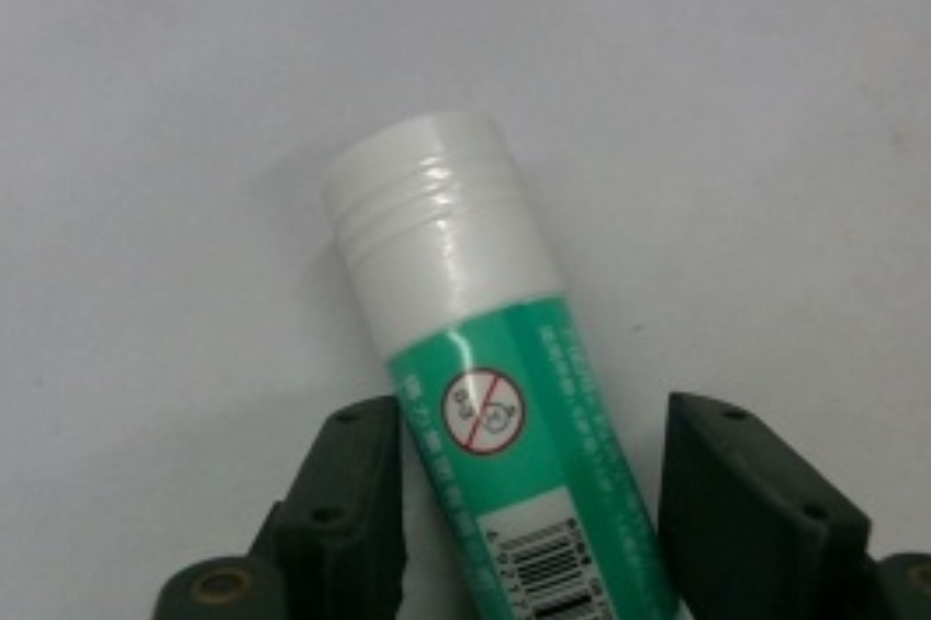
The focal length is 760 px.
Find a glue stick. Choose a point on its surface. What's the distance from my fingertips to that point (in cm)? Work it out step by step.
Where the fingertips would meet: at (541, 447), depth: about 11.2 cm
Glue stick: at (453, 274), depth: about 8.9 cm
Forward = object depth - fingertip depth = 8.9 - 11.2 = -2.3 cm
Right of the fingertips: about -1.3 cm
Down from the fingertips: about -2.2 cm
Total distance = sqrt(forward^2 + right^2 + down^2) = sqrt((-2.3)^2 + (-1.3)^2 + (-2.2)^2) = 3.4 cm
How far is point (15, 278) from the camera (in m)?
0.108
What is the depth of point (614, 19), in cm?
12.1
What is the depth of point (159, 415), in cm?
10.8
